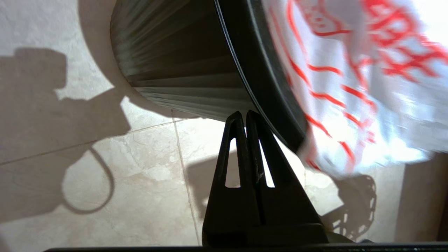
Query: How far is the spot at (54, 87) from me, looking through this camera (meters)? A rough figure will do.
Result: Close to 0.36 meters.
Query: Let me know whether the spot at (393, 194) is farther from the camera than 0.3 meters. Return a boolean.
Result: true
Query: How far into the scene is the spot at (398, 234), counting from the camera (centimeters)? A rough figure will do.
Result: I'd estimate 84 centimeters.
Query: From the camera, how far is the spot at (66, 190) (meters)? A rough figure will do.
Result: Estimated at 0.38 meters.
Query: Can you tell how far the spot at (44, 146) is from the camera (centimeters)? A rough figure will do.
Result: Depth: 36 centimeters.
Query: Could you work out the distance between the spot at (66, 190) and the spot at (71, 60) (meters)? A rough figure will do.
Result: I'd say 0.22 meters.
